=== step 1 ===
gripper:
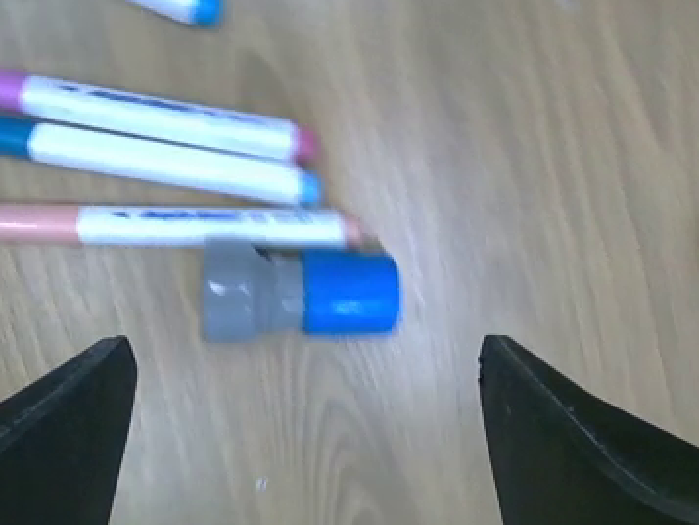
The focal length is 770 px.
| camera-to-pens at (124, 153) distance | 244mm |
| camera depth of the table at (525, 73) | 263mm |
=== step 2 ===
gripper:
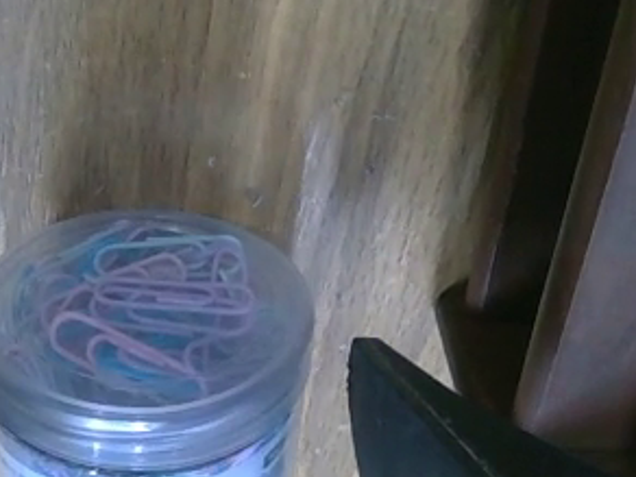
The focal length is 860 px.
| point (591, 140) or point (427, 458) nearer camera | Point (427, 458) |
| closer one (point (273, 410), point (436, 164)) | Point (273, 410) |
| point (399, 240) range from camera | 180mm |
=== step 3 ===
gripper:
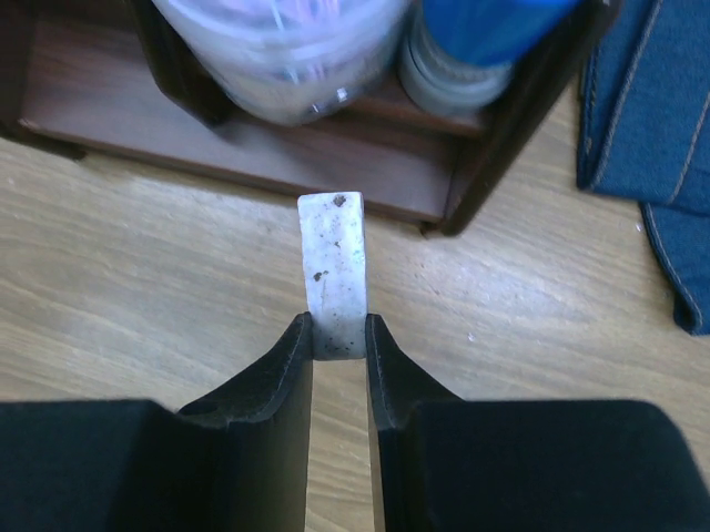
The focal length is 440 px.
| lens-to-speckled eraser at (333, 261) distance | 136mm |
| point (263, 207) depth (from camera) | 214mm |
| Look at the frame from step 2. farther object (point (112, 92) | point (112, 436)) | Point (112, 92) |
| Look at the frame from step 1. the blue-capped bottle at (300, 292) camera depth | 243mm |
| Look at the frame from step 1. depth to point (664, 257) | 284mm |
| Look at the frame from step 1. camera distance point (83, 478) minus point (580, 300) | -163mm |
